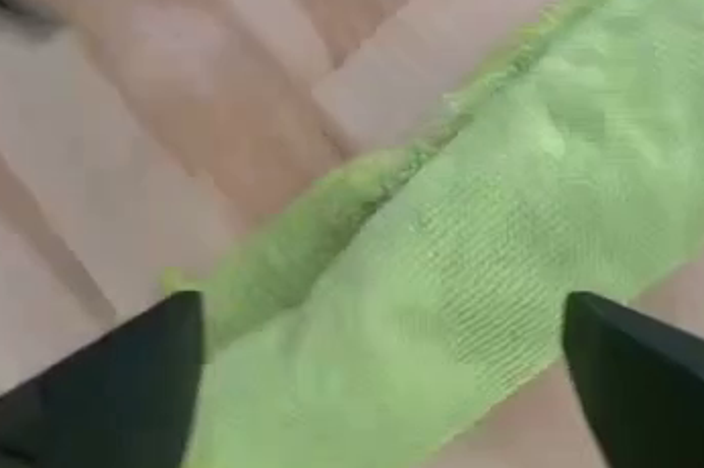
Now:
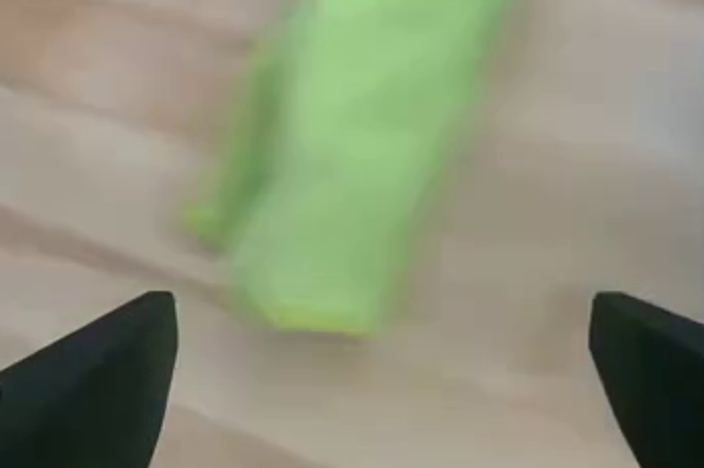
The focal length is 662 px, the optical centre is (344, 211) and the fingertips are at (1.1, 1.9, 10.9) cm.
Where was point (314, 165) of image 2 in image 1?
[346, 343]
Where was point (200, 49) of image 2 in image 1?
[297, 125]
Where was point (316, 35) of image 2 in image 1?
[423, 196]
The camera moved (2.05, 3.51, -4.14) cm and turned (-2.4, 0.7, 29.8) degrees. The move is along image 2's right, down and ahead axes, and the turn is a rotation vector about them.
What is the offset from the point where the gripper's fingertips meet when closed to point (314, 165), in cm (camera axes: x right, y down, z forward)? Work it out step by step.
Same point in image 1: (346, 343)
Lens distortion: small
With the camera's turn undone = (346, 343) rotated by (2.4, -0.7, -29.8) degrees = (396, 299)
Disparity in y = 299 - 165 = 134 px
Pixels from centre = 299 - 211 = 88 px
Depth = (focal length * move down - pixels from centre * move ahead) / disparity = (662 * 3.51 - 88 * (-4.14)) / 134 = (2323.62 - (-364.32)) / 134 = 2687.94 / 134 = 20.1 cm
Right of the camera = (x - centre x) * depth / focal length = (314 - 344) * 20.1 / 662 = -0.9 cm
Down from the camera = (y - centre y) * depth / focal length = (165 - 211) * 20.1 / 662 = -1.4 cm
From the fingertips = (right, down, depth) - fingertips = (-0.9, -1.4, 20.1) - (1.1, 1.9, 10.9) = (-2.0, -3.3, 9.2) cm
Between the fingers? no
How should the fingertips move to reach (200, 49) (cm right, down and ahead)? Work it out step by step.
Same point in image 1: (297, 125)
Lens distortion: small
With the camera's turn undone = (297, 125) rotated by (2.4, -0.7, -29.8) degrees = (245, 135)
Disparity in y = 135 - 49 = 86 px
Pixels from centre = 135 - 211 = -76 px
Depth = (focal length * move down - pixels from centre * move ahead) / disparity = (662 * 3.51 - (-76) * (-4.14)) / 86 = (2323.62 - 314.64) / 86 = 2008.98 / 86 = 23.4 cm
Right of the camera = (x - centre x) * depth / focal length = (200 - 344) * 23.4 / 662 = -5.1 cm
Down from the camera = (y - centre y) * depth / focal length = (49 - 211) * 23.4 / 662 = -5.7 cm
From the fingertips = (right, down, depth) - fingertips = (-5.1, -5.7, 23.4) - (1.1, 1.9, 10.9) = (-6.2, -7.6, 12.5) cm
Between the fingers? no
